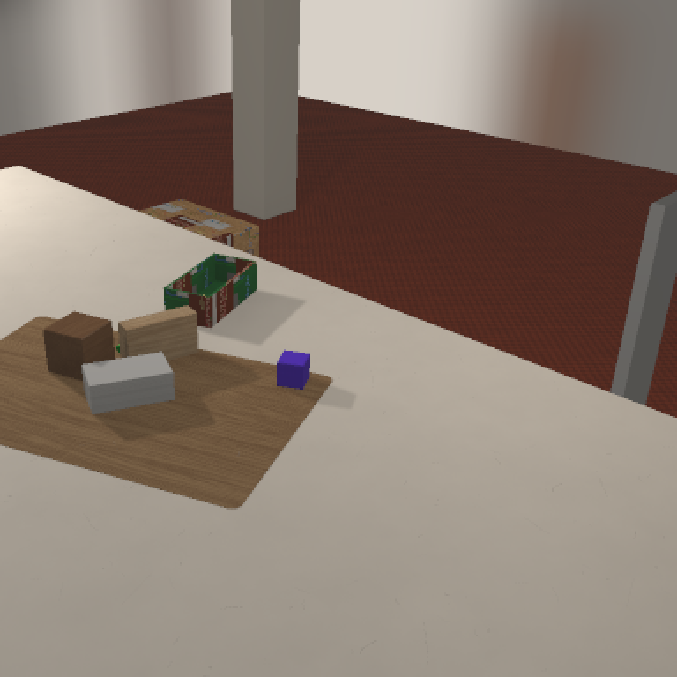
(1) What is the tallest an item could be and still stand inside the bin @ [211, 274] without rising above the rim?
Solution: Roughly 3.9 cm.
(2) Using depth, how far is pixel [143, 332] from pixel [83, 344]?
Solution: Roughly 7.1 cm.
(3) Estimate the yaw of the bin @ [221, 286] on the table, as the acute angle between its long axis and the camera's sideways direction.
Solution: Roughly 69°.
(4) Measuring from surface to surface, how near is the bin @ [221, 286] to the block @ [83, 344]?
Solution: Roughly 12.6 cm.
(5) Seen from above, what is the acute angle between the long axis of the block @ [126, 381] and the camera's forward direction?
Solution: Roughly 65°.
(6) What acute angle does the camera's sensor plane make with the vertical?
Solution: Roughly 27°.
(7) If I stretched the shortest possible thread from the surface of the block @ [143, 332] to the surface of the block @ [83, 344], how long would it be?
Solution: Roughly 0.7 cm.
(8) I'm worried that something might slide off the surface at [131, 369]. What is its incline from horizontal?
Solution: Roughly 1°.
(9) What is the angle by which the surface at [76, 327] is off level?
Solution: Roughly 1°.
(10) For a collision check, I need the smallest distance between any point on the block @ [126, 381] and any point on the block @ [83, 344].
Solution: Roughly 2.0 cm.
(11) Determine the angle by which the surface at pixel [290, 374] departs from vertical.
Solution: Roughly 1°.
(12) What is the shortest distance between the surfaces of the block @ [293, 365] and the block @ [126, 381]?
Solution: Roughly 11.5 cm.
